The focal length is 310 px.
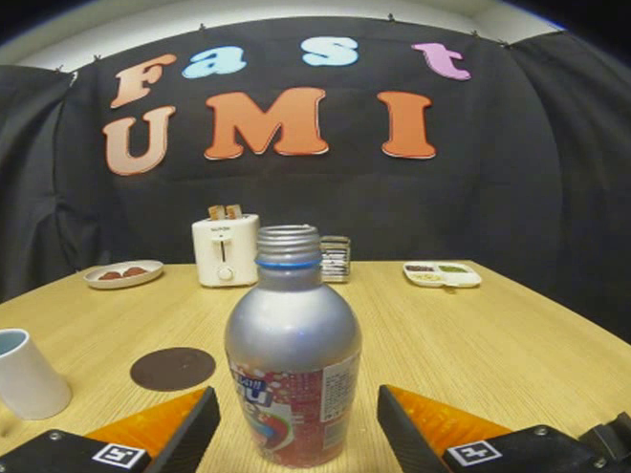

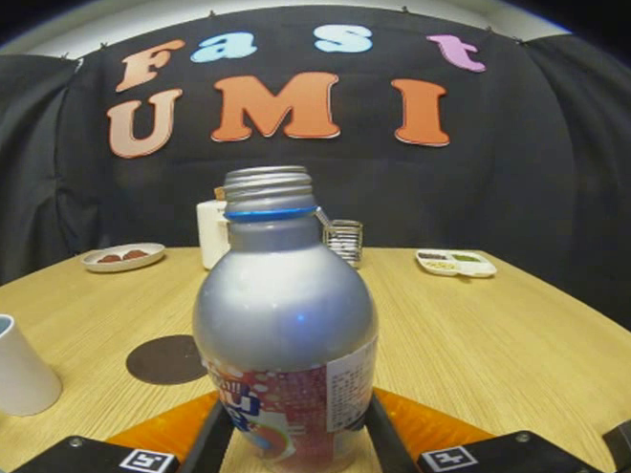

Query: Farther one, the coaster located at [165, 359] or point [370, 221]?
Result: Point [370, 221].
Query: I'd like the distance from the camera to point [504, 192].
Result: Approximately 31.5in.
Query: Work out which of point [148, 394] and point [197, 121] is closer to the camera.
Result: Point [148, 394].
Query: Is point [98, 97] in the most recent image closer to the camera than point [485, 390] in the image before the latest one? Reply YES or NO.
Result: NO.
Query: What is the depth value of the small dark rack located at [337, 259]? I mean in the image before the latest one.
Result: Approximately 26.1in.
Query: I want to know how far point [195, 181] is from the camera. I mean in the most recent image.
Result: Approximately 34.5in.
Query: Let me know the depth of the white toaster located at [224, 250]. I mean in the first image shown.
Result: Approximately 25.1in.
